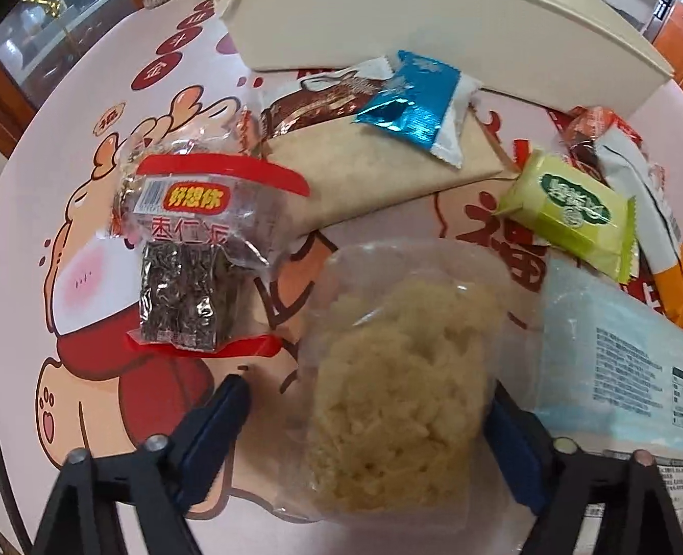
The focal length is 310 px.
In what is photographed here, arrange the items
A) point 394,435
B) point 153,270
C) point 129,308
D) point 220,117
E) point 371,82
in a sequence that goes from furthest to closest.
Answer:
point 220,117
point 371,82
point 129,308
point 153,270
point 394,435

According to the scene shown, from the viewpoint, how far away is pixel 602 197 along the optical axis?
4.07 inches

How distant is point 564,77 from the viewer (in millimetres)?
131

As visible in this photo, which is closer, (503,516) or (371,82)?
(503,516)

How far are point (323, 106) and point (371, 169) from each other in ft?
0.157

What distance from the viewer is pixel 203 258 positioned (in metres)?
0.104

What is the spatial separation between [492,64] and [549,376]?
17.9cm

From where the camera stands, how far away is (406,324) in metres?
0.093

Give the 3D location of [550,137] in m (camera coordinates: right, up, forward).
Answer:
(0.133, 0.093, 0.155)

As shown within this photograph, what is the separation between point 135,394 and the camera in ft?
0.380

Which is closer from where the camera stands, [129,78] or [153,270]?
[153,270]

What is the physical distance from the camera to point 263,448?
0.107m

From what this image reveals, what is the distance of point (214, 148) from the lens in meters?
0.124

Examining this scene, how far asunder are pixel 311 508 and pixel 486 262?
0.125 meters

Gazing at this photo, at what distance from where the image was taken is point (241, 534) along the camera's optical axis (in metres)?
0.093

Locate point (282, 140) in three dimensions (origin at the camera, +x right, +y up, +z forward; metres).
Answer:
(-0.029, 0.066, 0.140)

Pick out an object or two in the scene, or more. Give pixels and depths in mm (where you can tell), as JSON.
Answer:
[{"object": "cream storage bin", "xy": [436, 17]}, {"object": "red-trimmed date pack", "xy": [190, 251], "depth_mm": 105}, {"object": "pale blue bag", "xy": [620, 358], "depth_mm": 82}, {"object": "blue foil sachet", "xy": [415, 98], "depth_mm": 117}, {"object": "green packet", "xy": [569, 210], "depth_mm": 107}]

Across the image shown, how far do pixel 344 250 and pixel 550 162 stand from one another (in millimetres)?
105
